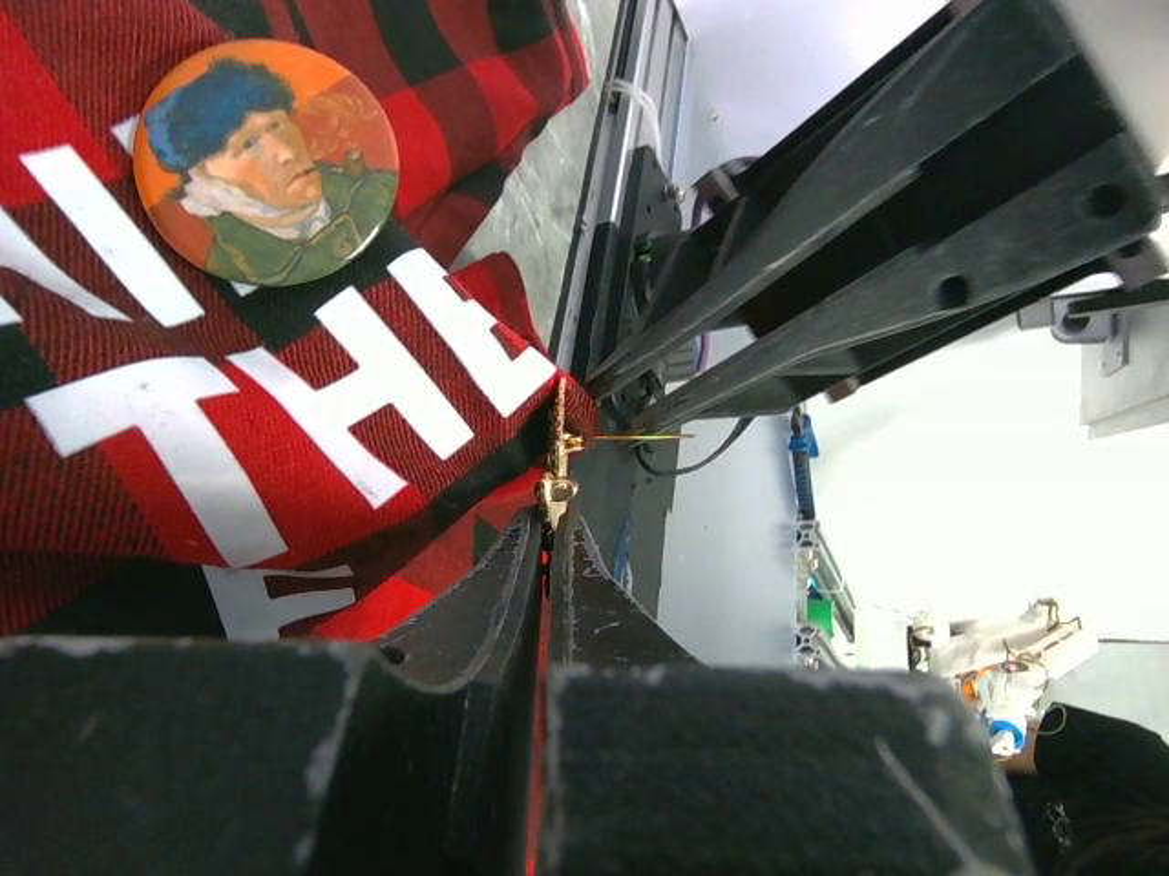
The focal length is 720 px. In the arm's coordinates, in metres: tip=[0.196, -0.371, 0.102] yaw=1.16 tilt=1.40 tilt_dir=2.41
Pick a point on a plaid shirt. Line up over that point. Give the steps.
Plaid shirt: pixel (110, 493)
Going straight down, the gripper lands at: (266, 557)
Offset right in the picture ≈ -0.072 m
Offset up in the picture ≈ -0.006 m (measured parallel to the ground, though from here the point appears above the landing spot)
Picture right, in the arm's axes = (cos(yaw), sin(yaw)) = (cos(1.16), sin(1.16)) = (0.399, 0.917)
Picture up, in the arm's axes = (-sin(yaw), cos(yaw)) = (-0.917, 0.399)
Move = offset right * picture right + offset up * picture up = -0.072 * (0.399, 0.917) + (-0.006) * (-0.917, 0.399) = (-0.023, -0.068) m
Goal = tip + move = (0.196, -0.371) + (-0.023, -0.068) = (0.173, -0.439) m
Distance to move = sqrt((-0.023)^2 + (-0.068)^2) = 0.072 m
Lined up before moving (within 0.02 m)? 0.072 >= 0.02, so no
